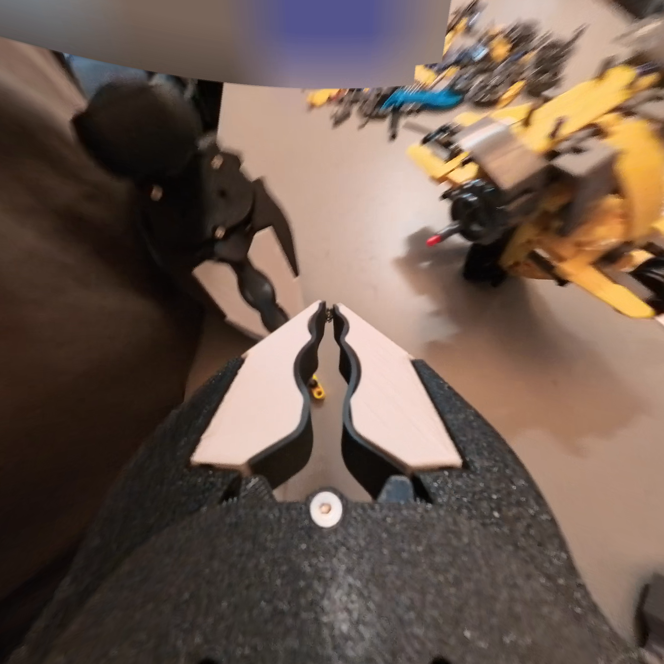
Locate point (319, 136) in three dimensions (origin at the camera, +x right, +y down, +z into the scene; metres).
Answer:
(-0.017, -0.266, 0.379)

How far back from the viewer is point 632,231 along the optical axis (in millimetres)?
143

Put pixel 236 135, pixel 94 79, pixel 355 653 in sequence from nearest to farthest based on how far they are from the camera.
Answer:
pixel 355 653
pixel 94 79
pixel 236 135

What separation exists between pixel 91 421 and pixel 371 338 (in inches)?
7.08

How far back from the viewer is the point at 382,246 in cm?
28.1

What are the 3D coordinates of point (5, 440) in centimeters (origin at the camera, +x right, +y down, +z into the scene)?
(-15.5, 5.1, 13.2)

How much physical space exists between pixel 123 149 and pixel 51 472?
16.8cm

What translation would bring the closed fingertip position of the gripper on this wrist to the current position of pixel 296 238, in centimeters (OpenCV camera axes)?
(-3.8, -8.8, 15.3)

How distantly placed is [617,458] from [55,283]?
357 mm

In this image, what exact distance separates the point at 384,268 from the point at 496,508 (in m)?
0.235

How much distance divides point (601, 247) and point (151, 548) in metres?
0.235

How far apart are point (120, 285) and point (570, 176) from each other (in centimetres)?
27.2

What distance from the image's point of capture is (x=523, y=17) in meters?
0.420

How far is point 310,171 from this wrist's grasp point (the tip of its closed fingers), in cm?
27.4

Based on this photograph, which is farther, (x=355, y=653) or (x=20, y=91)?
(x=20, y=91)

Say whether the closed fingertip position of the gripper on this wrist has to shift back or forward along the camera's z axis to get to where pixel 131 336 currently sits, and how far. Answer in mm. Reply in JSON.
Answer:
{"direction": "forward", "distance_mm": 44}

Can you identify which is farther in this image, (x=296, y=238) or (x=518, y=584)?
(x=296, y=238)

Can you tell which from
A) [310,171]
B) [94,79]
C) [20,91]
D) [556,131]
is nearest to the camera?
[556,131]

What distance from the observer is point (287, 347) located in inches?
3.95

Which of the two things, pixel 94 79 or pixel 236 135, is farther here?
pixel 236 135

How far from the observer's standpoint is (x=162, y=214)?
7.29 inches

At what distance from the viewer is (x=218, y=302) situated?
20.9cm

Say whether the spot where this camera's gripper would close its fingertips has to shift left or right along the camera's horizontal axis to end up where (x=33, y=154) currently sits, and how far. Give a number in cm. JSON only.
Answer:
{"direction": "left", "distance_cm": 17.5}

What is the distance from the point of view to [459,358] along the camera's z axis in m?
0.220

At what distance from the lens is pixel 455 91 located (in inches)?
13.78

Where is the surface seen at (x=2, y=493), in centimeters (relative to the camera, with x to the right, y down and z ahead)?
(-15.7, 7.7, 13.2)

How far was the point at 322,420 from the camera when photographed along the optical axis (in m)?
0.217
